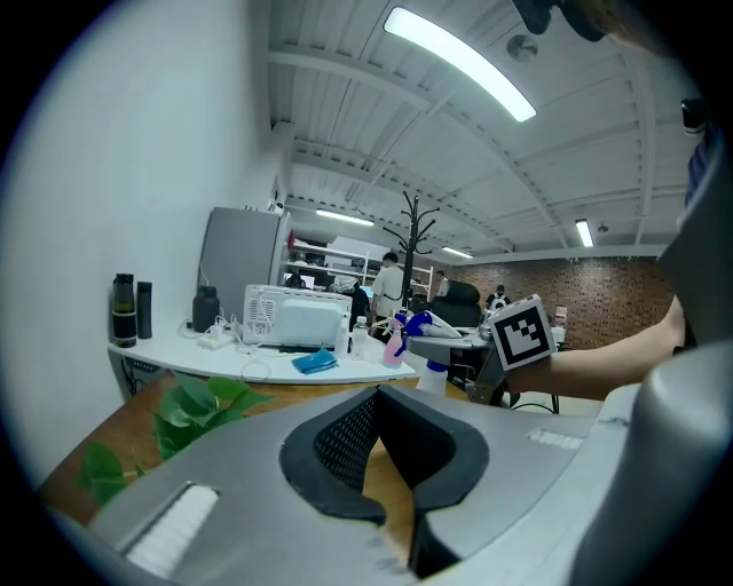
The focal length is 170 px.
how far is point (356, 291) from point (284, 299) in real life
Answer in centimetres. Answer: 142 cm.
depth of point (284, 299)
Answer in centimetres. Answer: 65 cm.
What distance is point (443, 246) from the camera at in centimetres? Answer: 376 cm.
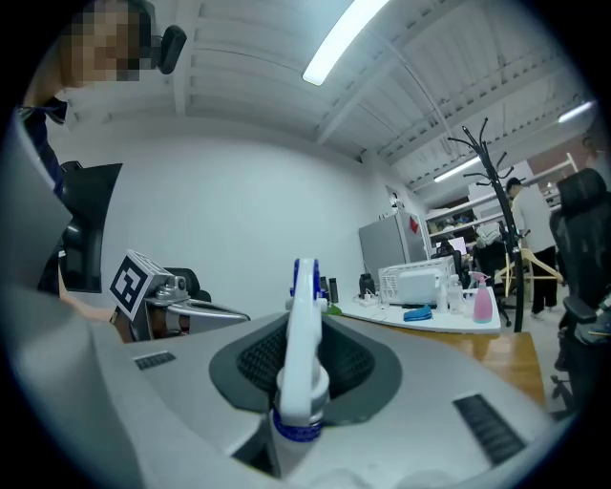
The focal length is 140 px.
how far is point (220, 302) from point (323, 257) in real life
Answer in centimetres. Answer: 93 cm.
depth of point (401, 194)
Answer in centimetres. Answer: 207 cm.
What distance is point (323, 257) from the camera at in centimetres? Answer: 133 cm.
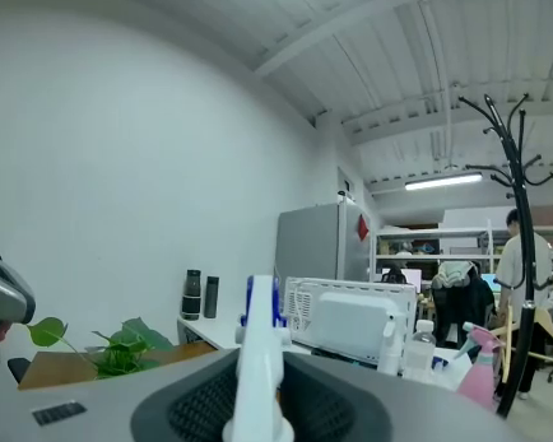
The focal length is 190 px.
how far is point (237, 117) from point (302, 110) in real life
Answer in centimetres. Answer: 104 cm.
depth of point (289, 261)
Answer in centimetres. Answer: 129 cm.
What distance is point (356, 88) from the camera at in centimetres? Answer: 173 cm.
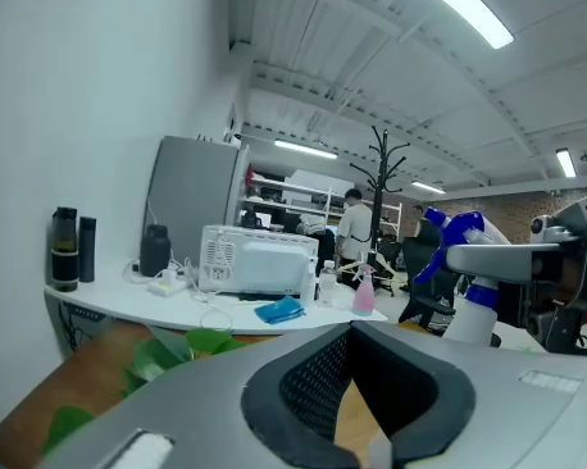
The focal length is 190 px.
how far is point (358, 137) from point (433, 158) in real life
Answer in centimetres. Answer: 142 cm.
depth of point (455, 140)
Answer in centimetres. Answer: 214 cm.
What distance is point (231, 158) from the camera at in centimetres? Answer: 112 cm.
